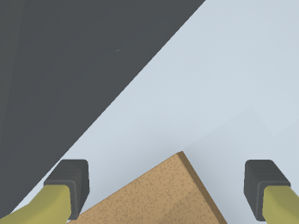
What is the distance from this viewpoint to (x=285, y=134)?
0.647ft

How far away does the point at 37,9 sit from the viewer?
0.847 ft

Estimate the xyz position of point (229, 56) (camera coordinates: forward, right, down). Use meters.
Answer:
(0.210, 0.057, -0.040)

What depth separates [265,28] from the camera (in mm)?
205

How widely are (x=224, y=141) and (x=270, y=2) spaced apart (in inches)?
4.05

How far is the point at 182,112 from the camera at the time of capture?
0.217 metres

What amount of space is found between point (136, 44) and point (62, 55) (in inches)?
2.50

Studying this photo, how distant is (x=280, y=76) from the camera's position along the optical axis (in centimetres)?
20.0

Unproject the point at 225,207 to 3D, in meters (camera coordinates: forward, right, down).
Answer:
(0.205, 0.051, 0.063)

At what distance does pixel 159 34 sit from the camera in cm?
22.7

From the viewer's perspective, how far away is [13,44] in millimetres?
1379

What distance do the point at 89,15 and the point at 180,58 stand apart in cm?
8.5

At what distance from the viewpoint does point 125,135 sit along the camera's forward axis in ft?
0.745

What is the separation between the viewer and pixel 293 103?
19.7 centimetres

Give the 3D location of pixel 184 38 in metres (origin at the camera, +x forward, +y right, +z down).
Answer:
(0.220, 0.026, -0.054)
